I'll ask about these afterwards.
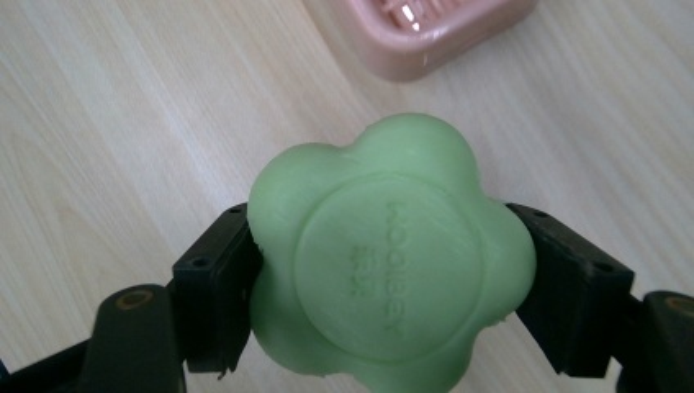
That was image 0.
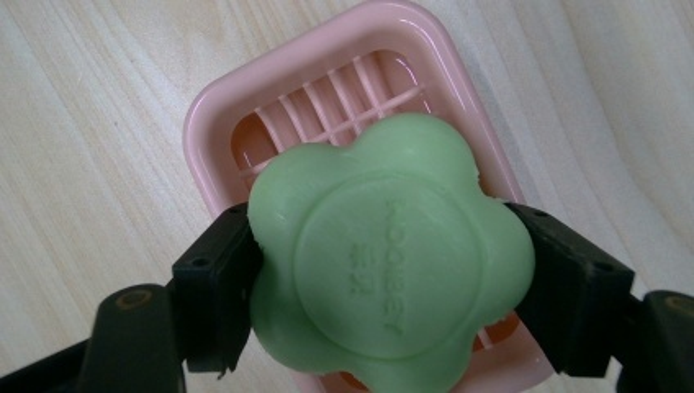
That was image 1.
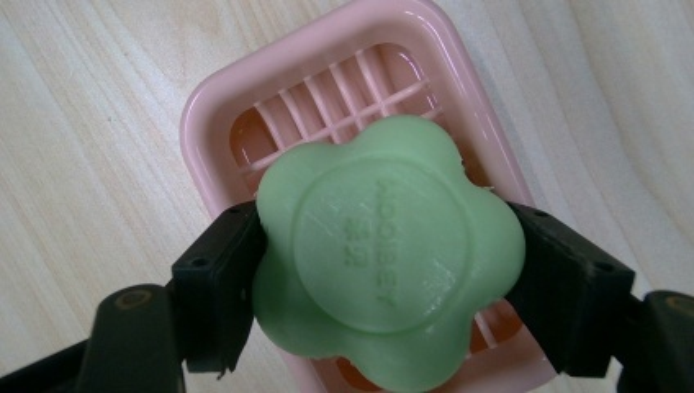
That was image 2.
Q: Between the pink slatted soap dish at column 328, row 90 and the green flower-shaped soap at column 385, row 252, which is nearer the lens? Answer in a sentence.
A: It's the green flower-shaped soap.
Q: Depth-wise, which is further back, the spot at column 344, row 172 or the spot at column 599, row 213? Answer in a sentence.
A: The spot at column 599, row 213 is the more distant one.
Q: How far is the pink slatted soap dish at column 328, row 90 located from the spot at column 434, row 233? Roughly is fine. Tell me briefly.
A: Around 0.06 m, point to point.
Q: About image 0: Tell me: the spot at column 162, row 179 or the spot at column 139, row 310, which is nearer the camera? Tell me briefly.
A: The spot at column 139, row 310, I think.
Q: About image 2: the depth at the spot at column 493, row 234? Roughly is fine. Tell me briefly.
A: 0.07 m.
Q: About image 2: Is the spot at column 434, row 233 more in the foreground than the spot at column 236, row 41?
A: Yes
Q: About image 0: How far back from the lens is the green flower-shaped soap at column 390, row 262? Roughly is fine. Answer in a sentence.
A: It's about 0.07 m away.
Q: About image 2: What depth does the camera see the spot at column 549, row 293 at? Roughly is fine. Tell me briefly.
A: Close to 0.08 m.
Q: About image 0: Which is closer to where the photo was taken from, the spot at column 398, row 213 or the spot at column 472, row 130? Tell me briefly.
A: Looks like the spot at column 398, row 213.
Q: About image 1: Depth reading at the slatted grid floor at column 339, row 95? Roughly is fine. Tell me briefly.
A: About 0.11 m.
